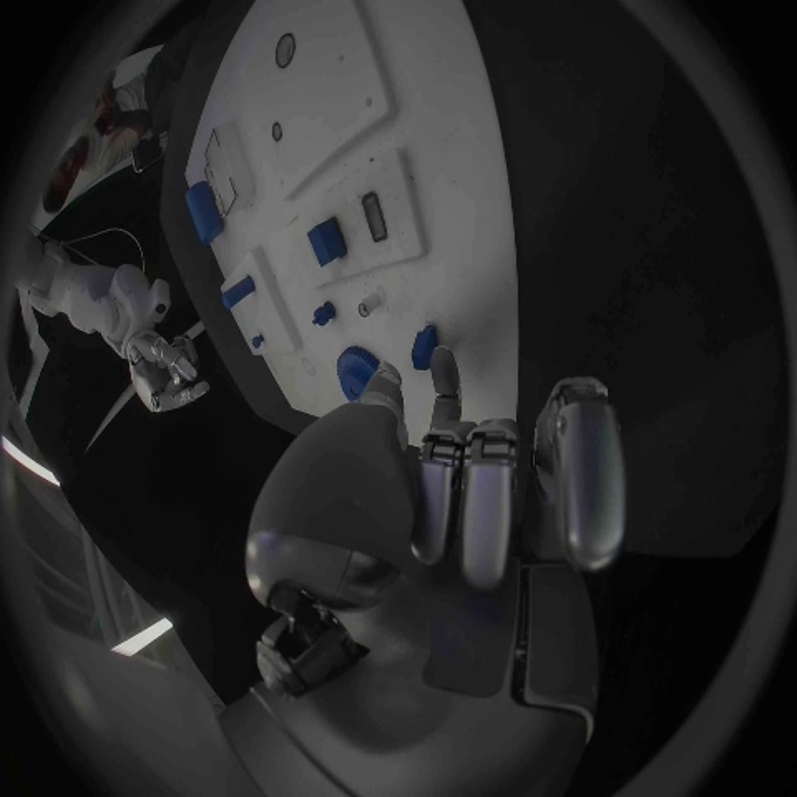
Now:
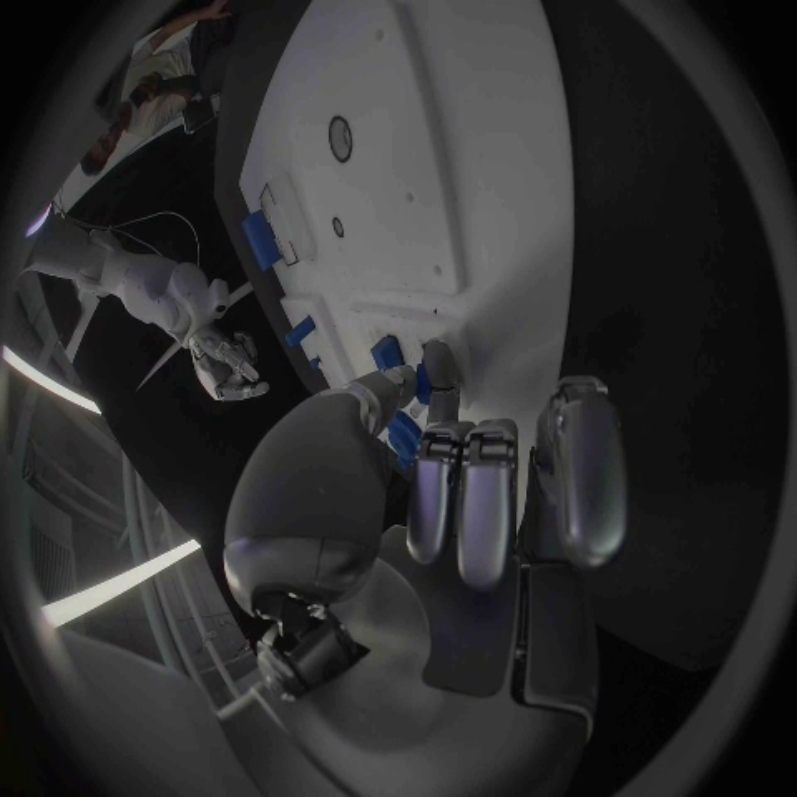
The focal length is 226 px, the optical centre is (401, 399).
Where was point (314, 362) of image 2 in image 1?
[255, 343]
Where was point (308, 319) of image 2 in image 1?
[247, 280]
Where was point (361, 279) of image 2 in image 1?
[298, 174]
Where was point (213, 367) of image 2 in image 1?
[149, 373]
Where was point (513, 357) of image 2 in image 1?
[456, 158]
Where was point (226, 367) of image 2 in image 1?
[163, 372]
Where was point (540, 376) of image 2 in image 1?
[487, 162]
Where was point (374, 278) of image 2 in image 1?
[310, 159]
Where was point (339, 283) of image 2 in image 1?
[277, 210]
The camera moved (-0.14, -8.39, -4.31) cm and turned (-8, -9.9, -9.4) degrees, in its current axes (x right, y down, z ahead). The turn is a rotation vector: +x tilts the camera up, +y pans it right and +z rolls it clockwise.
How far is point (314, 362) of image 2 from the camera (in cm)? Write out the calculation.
Match in image 1: (255, 343)
Lens distortion: too large to triangulate
Depth by eye ≈ 32.4 cm
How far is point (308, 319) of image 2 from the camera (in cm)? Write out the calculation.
Match in image 1: (247, 280)
Lens distortion: too large to triangulate
Depth by eye ≈ 25.5 cm
